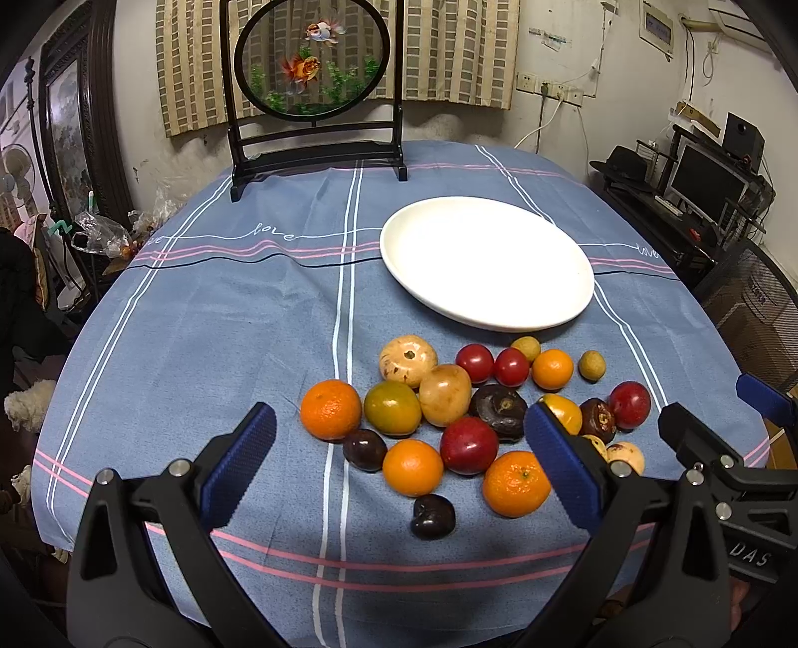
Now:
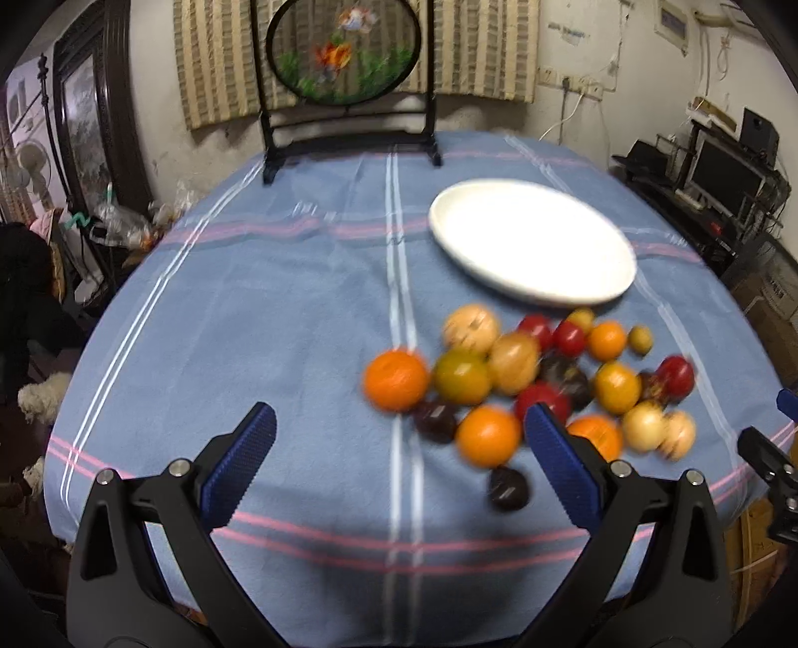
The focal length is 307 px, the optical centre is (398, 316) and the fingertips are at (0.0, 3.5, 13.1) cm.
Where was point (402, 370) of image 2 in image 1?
[334, 400]
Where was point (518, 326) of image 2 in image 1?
[457, 355]
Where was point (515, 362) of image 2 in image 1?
[444, 395]
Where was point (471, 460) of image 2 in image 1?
[395, 488]
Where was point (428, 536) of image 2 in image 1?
[354, 555]
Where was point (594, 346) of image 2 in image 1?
[538, 374]
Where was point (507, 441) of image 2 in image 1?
[431, 472]
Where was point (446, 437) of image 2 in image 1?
[373, 466]
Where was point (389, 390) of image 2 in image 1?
[322, 418]
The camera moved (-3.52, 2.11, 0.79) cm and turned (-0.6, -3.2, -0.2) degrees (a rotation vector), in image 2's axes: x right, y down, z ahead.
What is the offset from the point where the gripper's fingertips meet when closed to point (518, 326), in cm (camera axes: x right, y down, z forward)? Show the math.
Match in image 1: (457, 355)
Lens distortion: too large to triangulate
Estimated depth ≈ 23.6 cm
Right of the camera ≈ 9.7 cm
Down from the camera ≈ 0.8 cm
Offset = (right, down, depth) - fingertips = (9.7, 0.8, 23.6) - (0.0, 3.5, 13.1) = (9.7, -2.7, 10.5) cm
Would the fingertips close on that exact spot? no
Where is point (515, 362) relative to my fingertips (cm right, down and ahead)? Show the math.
Match in image 1: (444, 395)
Lens distortion: too large to triangulate
Estimated depth ≈ 18.9 cm
Right of the camera ≈ 7.7 cm
Down from the camera ≈ 3.0 cm
Offset = (right, down, depth) - fingertips = (7.7, 3.0, 18.9) - (0.0, 3.5, 13.1) = (7.7, -0.5, 5.8) cm
Would the fingertips close on that exact spot? no
